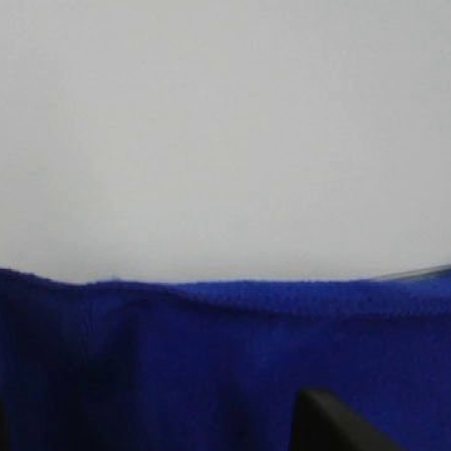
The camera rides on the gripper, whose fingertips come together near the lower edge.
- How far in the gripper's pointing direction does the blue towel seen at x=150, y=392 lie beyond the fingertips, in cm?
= 5
